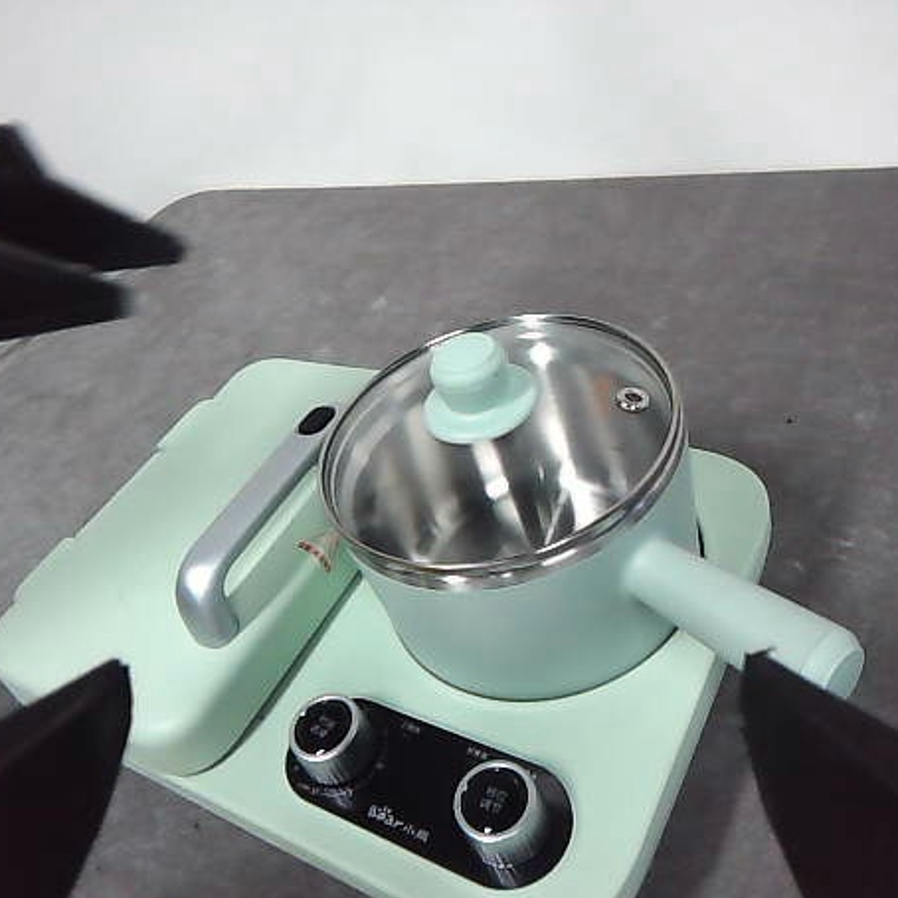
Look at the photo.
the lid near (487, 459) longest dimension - 5.9 in.
